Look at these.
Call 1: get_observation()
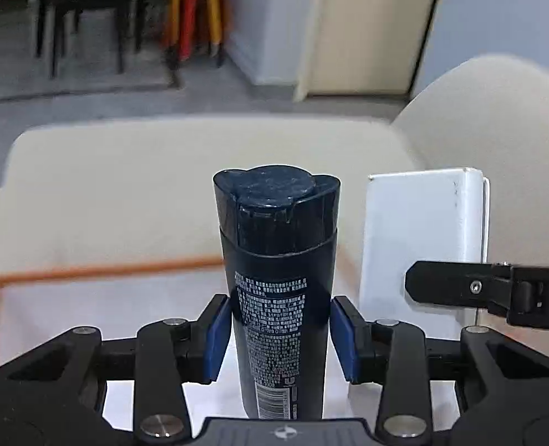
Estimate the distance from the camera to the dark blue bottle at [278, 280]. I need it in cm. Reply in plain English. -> The camera sees the dark blue bottle at [278, 280] at a depth of 11.6 cm.
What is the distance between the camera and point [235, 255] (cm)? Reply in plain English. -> Point [235, 255] is at a depth of 11.8 cm.
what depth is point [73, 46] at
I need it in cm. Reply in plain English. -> The distance between the lens and point [73, 46] is 225.6 cm.
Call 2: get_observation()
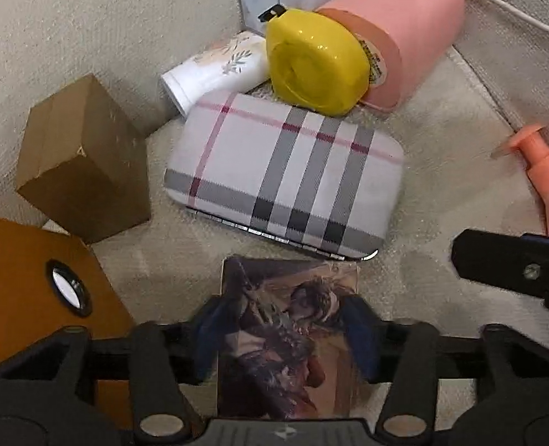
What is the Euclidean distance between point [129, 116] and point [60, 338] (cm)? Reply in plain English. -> Straight-line distance, point [129, 116] to point [60, 338]: 15.8 cm.
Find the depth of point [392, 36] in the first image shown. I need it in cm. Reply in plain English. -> The camera is separated from point [392, 36] in the first image shown by 186.0 cm.
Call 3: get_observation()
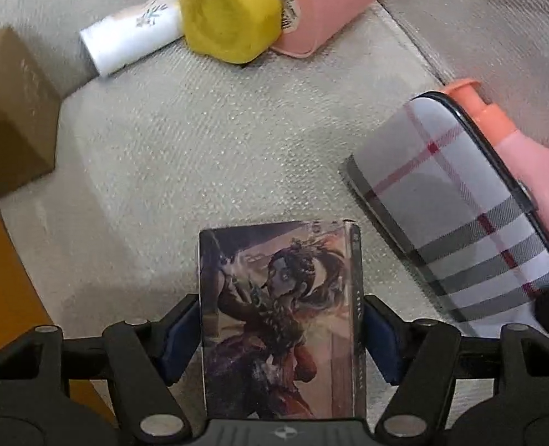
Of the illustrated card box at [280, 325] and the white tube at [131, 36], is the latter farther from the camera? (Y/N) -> Y
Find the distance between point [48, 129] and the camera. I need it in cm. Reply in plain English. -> In this image, the depth of point [48, 129] is roughly 18.1 cm.
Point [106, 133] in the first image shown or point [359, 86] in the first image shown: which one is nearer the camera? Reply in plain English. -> Looking at point [106, 133] in the first image shown and point [359, 86] in the first image shown, what sits nearer the lens is point [106, 133] in the first image shown.
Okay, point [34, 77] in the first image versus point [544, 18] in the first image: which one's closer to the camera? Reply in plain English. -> Of point [544, 18] in the first image and point [34, 77] in the first image, the one nearer the lens is point [544, 18] in the first image.
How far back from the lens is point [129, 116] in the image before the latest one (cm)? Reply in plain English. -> From the lens, point [129, 116] in the image before the latest one is about 21.1 cm away.
